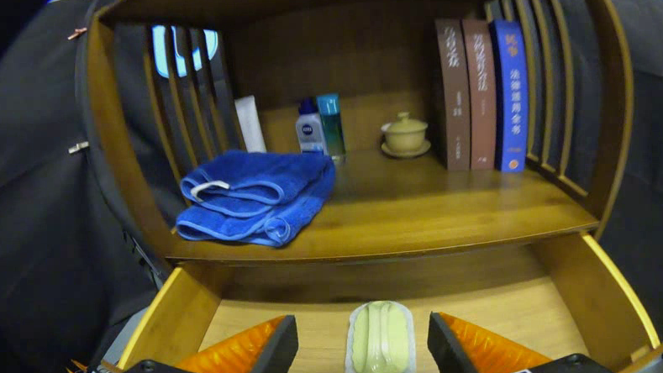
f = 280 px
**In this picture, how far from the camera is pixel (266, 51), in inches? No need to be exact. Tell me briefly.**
The depth of pixel (266, 51) is 19 in.

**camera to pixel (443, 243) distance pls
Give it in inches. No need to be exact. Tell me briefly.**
The camera is separated from pixel (443, 243) by 10 in.

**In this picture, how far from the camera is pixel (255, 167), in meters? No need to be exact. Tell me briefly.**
The estimated depth of pixel (255, 167) from the camera is 0.37 m.

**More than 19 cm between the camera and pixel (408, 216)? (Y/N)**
Y.

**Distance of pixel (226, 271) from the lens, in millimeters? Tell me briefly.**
From the lens, pixel (226, 271) is about 389 mm away.

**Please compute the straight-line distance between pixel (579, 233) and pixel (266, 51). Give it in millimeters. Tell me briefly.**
distance from pixel (579, 233) to pixel (266, 51) is roughly 618 mm

